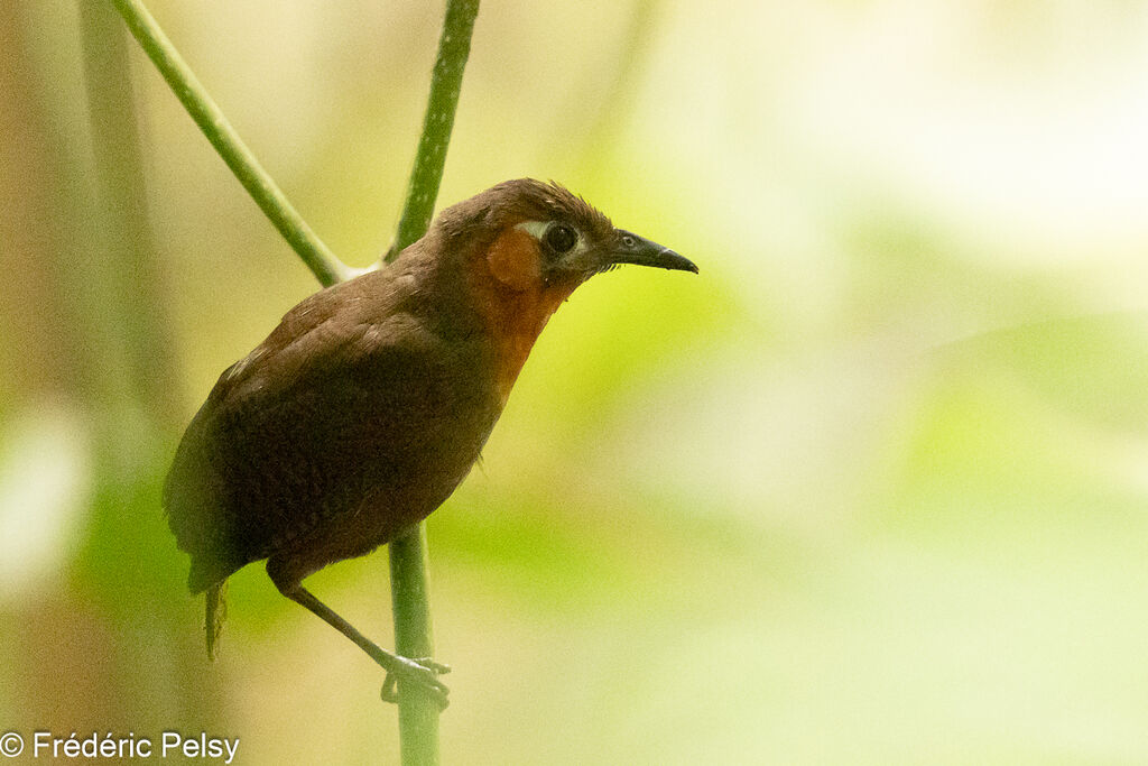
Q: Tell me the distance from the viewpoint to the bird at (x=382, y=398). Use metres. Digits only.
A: 0.281
